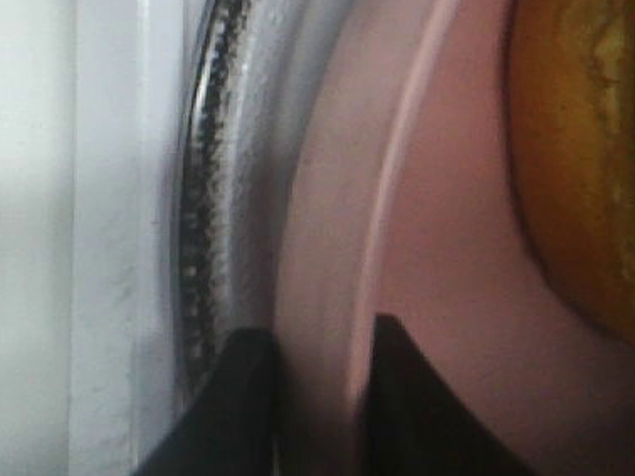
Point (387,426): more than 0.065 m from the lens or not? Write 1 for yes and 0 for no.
1
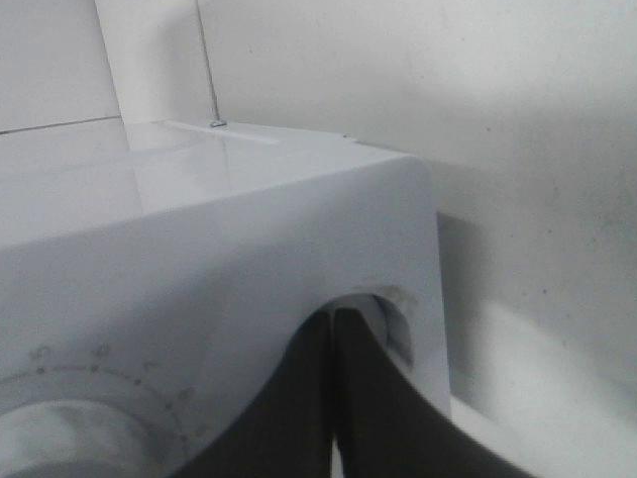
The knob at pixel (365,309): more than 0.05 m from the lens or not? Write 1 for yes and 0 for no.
1
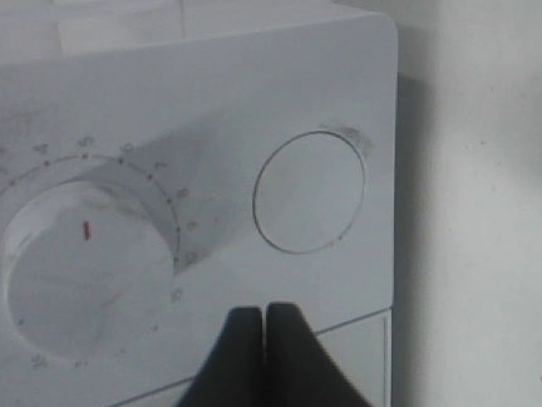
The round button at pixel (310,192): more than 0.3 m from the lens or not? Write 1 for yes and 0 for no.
0
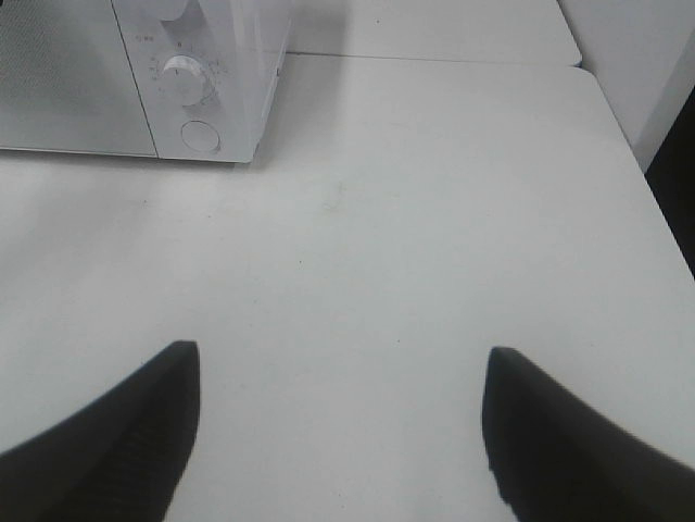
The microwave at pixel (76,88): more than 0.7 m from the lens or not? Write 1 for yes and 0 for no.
0
